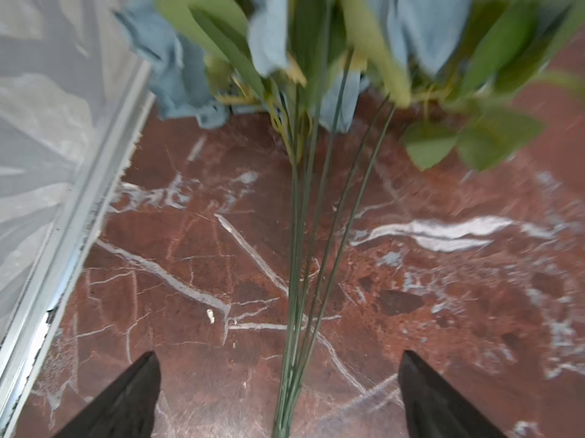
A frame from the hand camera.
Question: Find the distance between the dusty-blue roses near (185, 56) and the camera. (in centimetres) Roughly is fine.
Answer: 14 centimetres.

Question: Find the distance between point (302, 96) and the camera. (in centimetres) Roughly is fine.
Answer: 13 centimetres.

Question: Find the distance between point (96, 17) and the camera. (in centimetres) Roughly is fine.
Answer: 21 centimetres.

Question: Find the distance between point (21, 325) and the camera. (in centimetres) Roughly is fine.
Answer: 23 centimetres.

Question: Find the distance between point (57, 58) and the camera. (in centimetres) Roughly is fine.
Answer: 20 centimetres.

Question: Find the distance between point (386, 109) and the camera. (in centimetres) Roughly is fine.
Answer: 19 centimetres.

